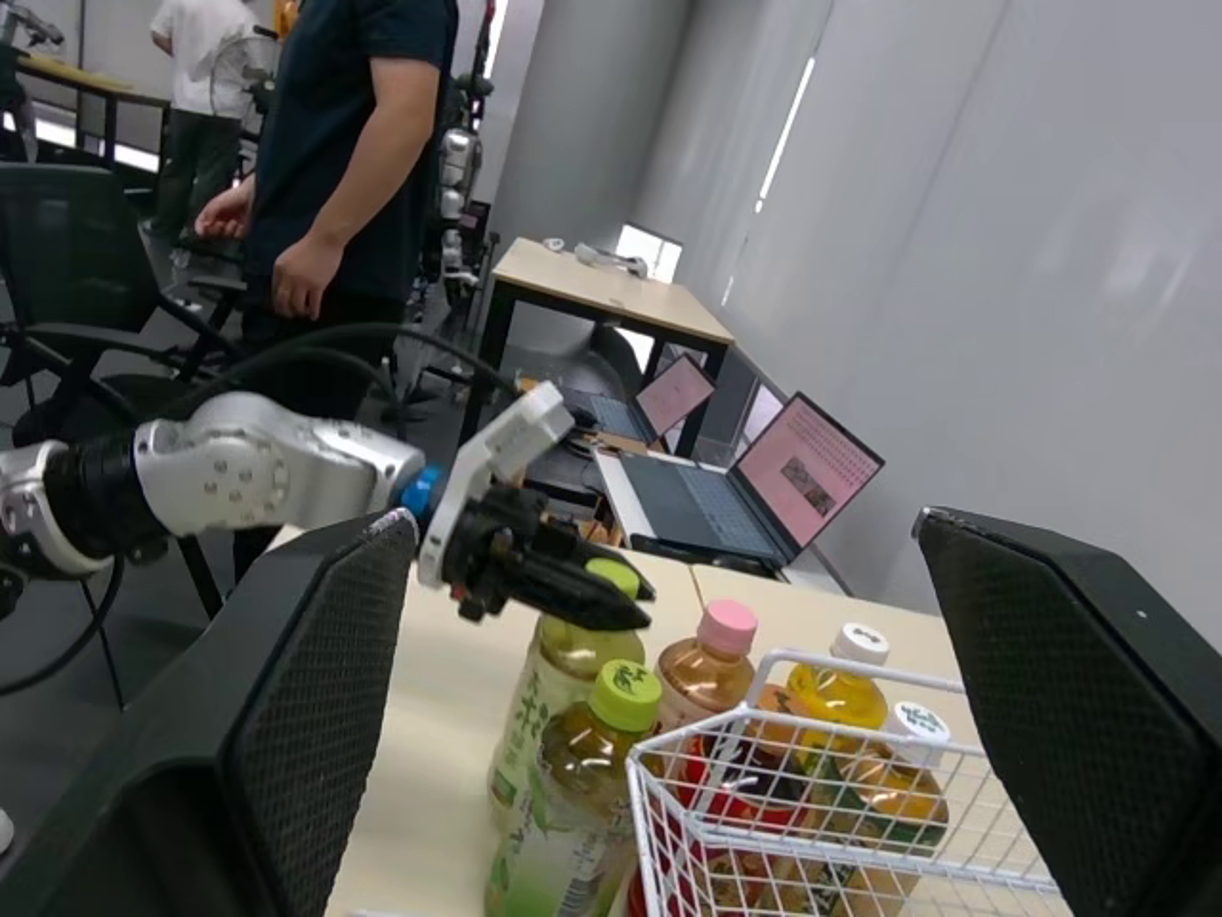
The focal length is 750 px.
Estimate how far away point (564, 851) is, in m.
0.341
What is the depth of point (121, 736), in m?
0.057
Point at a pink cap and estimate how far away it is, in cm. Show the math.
Pixel: (728, 621)
Opposite edges: (703, 618), (752, 634)
Span in the image = √((752 - 703)² + (634 - 618)²) = 52 px
True span ≈ 2.7 cm
Depth = focal length · true span / span in the image = 750 · 2.7 / 52 = 38.9 cm
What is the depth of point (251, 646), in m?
0.064
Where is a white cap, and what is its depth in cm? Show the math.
Pixel: (860, 644)
Opposite edges: (836, 638), (889, 648)
Span in the image = √((889 - 836)² + (648 - 638)²) = 54 px
True span ≈ 2.5 cm
Depth = focal length · true span / span in the image = 750 · 2.5 / 54 = 34.7 cm
